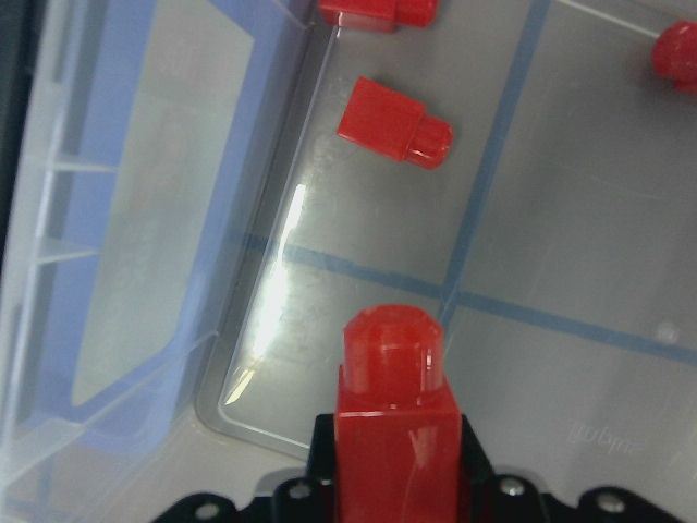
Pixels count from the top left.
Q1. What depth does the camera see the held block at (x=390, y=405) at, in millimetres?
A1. 131 millimetres, roughly.

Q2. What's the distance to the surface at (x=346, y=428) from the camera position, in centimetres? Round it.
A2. The surface at (x=346, y=428) sits about 13 centimetres away.

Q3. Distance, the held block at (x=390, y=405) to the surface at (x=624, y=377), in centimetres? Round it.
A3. The distance is about 25 centimetres.

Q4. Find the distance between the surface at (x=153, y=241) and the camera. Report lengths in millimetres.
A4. Maybe 200 millimetres.

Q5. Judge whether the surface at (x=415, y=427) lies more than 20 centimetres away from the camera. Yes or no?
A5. No

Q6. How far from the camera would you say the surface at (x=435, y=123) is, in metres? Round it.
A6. I'd say 0.26 metres.

